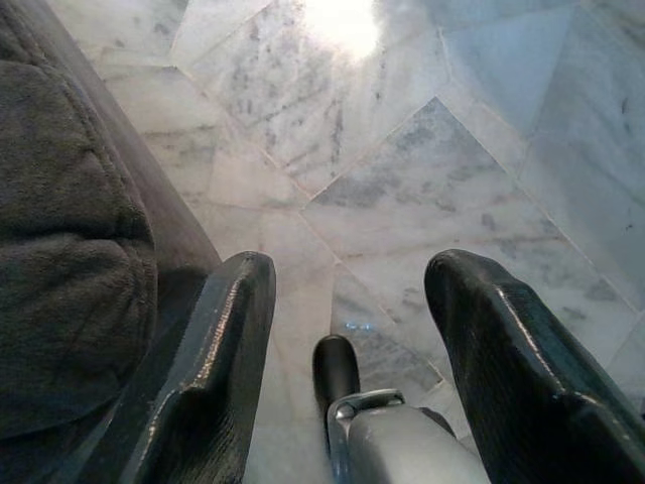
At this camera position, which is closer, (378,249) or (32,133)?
(32,133)

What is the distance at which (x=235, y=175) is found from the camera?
0.687m

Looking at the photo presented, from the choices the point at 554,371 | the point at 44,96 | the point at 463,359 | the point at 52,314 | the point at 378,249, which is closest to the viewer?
the point at 554,371

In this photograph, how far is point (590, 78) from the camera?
2.403 ft

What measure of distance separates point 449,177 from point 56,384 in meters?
0.666

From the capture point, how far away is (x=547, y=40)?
0.739 m

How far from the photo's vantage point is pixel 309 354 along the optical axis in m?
0.653

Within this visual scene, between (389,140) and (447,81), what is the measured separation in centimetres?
15.3

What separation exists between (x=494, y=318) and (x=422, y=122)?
687 mm

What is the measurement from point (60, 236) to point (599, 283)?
31.03 inches

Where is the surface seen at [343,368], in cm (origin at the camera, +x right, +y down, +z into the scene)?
(2.5, 18.9, 60.5)

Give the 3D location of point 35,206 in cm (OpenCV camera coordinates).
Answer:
(-8.4, -1.0, 11.7)

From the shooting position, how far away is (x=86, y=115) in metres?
0.145

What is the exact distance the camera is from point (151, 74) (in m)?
0.708

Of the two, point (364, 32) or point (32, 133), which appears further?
point (364, 32)

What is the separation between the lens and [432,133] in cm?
70.6

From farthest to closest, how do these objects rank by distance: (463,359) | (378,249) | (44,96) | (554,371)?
1. (378,249)
2. (44,96)
3. (463,359)
4. (554,371)

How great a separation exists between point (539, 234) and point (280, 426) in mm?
531

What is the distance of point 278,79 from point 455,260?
0.689m

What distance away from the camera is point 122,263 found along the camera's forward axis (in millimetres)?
130

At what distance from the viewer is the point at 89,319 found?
0.119 meters

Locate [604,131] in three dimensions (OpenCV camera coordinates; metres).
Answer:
(0.491, -0.194, 0.720)

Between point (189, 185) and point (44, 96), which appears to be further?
point (189, 185)
